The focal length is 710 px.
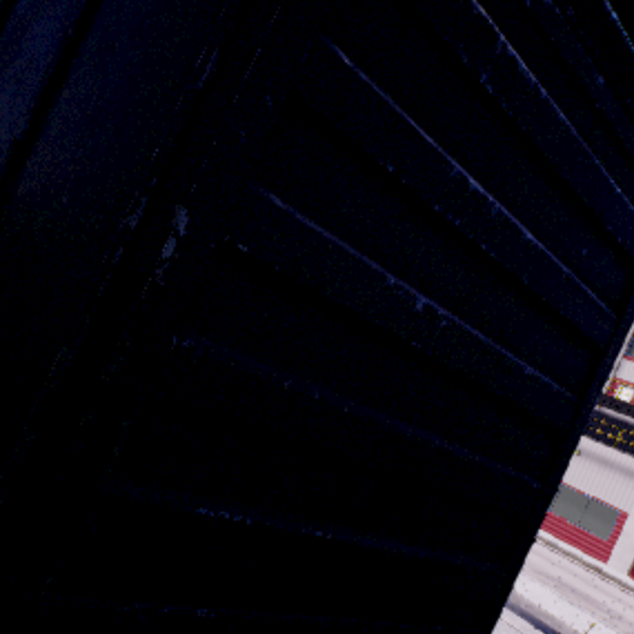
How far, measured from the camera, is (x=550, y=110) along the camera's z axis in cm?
316

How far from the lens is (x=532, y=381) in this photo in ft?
12.0

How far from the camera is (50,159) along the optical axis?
305cm

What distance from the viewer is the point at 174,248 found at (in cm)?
215

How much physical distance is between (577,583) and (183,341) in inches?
958

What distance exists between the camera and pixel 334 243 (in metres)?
2.56

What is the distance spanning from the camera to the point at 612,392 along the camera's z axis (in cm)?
4181

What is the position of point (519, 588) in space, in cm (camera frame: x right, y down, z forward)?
(476, 634, 1623)

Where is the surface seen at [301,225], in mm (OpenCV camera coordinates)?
(-47, -309, 2448)

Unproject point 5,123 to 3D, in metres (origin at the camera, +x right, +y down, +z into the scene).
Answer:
(-1.54, -0.96, 3.62)

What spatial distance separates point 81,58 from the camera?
3214 millimetres

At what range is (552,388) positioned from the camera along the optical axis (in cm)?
380

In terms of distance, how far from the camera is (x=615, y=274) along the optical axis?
3.97 m
